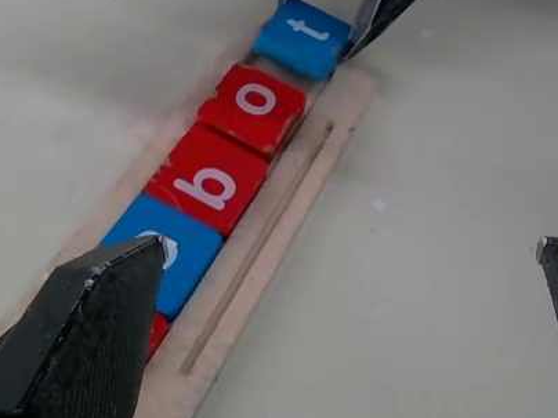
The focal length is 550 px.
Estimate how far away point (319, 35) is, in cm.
21.7
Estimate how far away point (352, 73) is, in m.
0.23
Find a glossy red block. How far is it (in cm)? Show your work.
Pixel: (256, 109)
Opposite edges: (217, 87), (292, 129)
Apparent size = √((292 - 217)² + (129 - 87)²) = 86 px
Real size ≈ 3.2 cm
Distance from the camera = focal length × real size / apparent size = 550 × 3.2 / 86 = 20.5 cm
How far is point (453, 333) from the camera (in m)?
0.18
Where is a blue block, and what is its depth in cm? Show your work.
Pixel: (301, 37)
Opposite edges: (268, 22), (338, 57)
Apparent size = √((338 - 268)² + (57 - 22)²) = 78 px
Real size ≈ 3.1 cm
Distance from the camera = focal length × real size / apparent size = 550 × 3.1 / 78 = 21.9 cm
